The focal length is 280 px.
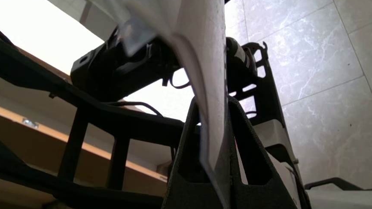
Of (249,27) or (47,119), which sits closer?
(47,119)

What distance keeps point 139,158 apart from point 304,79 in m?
1.054

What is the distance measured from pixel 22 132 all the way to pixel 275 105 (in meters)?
1.085

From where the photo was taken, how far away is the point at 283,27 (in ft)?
6.145

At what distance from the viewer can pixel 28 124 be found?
118.0 cm

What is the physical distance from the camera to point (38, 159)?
1313 mm

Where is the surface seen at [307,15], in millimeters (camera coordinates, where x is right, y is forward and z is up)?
(775, 1781, 570)

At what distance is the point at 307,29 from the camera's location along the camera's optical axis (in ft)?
5.658

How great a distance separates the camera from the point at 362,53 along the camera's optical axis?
4.629 ft

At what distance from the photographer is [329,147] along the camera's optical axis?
1314 millimetres

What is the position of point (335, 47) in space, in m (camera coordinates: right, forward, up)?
(0.828, 1.536, 0.313)

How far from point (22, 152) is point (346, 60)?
1.651 m

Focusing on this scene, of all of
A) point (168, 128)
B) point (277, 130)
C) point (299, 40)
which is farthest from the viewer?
point (299, 40)

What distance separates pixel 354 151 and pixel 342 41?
0.641 m

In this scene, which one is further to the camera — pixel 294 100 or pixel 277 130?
pixel 294 100

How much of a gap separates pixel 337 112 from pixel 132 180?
1117 millimetres

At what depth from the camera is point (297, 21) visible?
1811mm

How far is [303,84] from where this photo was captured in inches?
61.82

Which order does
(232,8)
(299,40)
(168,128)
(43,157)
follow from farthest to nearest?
(232,8) > (299,40) > (43,157) > (168,128)

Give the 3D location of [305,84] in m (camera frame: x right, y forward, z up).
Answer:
(0.672, 1.560, 0.113)

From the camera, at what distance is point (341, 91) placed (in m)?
1.399

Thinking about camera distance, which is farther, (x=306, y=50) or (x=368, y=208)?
(x=306, y=50)

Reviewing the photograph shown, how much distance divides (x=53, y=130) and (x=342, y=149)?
1311mm
